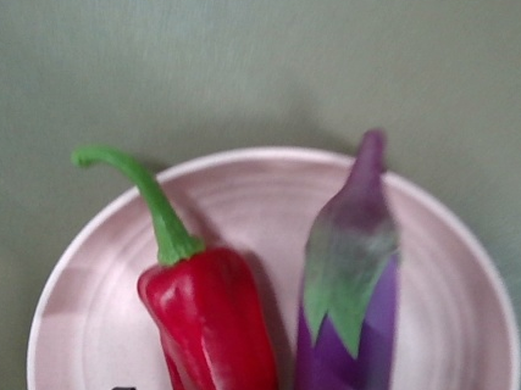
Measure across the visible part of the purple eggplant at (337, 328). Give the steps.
Physical size ≈ 3.3 cm
Edges: (299, 325), (394, 334)
Size in pixels = √((394 − 299)² + (334 − 325)²) = 95 px
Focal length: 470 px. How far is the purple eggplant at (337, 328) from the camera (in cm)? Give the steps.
Distance from the camera = focal length × physical size ÷ size in pixels = 470 × 3.3 ÷ 95 = 16.3 cm
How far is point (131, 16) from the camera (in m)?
0.179
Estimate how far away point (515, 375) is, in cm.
19.8
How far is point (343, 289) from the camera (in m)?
0.153
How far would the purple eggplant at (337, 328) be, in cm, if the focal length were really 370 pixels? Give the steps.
Distance from the camera = focal length × physical size ÷ size in pixels = 370 × 3.3 ÷ 95 = 12.9 cm
